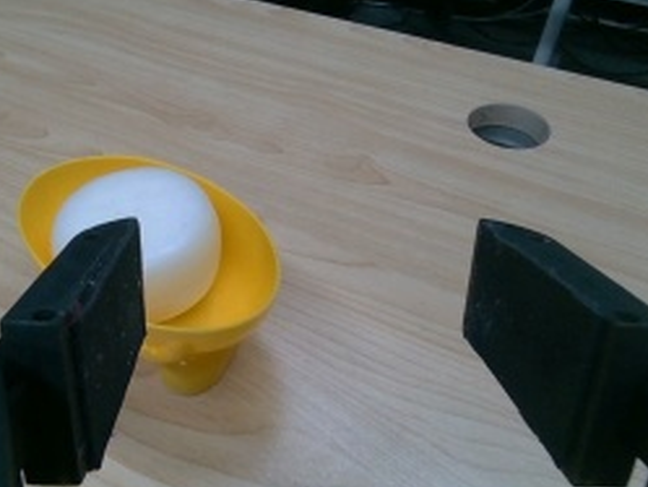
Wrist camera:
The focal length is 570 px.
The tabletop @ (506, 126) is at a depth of 39.6 cm.
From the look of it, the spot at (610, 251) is 29.9 cm from the camera.
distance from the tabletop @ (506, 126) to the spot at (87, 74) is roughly 30.3 cm
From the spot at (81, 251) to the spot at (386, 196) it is 24.8 cm.
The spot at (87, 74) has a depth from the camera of 40.7 cm.
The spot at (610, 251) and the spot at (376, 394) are 14.8 cm apart.
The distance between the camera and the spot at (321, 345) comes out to 25.1 cm.
